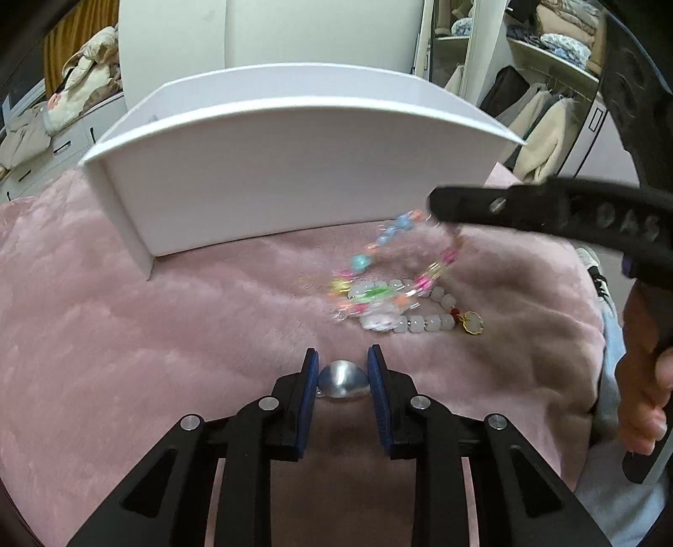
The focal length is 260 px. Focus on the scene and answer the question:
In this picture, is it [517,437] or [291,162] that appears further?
[291,162]

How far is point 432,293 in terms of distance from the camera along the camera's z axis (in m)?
0.167

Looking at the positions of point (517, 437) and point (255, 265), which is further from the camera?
point (255, 265)

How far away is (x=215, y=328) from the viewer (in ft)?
0.459

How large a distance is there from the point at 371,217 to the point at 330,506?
19.1 cm

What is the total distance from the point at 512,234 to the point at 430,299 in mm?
128

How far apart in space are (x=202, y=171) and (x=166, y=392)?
0.124 meters

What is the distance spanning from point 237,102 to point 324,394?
14.8 centimetres

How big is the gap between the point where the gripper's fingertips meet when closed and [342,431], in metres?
0.039

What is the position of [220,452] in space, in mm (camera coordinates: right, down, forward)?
(-36, 49, 61)

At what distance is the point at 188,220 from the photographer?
5.57 inches

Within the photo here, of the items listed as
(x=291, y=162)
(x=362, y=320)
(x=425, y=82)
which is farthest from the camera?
(x=425, y=82)

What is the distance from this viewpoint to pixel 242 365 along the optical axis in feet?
0.428

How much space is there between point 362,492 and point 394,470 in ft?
0.065

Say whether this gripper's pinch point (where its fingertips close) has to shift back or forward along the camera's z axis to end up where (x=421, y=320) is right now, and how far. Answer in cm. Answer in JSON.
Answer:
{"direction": "forward", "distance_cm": 2.3}

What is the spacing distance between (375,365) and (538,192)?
9.6 centimetres

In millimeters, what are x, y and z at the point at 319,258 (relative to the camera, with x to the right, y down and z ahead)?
(-13, -22, 175)

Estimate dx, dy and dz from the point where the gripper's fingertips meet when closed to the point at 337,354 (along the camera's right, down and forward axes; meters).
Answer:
(0.000, 0.000, 0.008)

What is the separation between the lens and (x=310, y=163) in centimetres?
13.4

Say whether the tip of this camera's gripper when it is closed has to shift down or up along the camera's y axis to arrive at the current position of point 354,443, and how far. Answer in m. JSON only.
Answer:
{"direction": "down", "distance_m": 0.041}

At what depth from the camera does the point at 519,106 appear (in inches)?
36.37

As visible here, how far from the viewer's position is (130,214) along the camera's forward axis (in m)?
0.117

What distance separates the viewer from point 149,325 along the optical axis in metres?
0.133

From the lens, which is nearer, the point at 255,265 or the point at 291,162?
the point at 291,162

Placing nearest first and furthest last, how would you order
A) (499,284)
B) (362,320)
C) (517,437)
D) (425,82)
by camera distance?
(517,437) → (362,320) → (499,284) → (425,82)

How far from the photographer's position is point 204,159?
0.109m

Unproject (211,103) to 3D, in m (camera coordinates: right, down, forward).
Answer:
(-0.129, -0.191, 0.189)
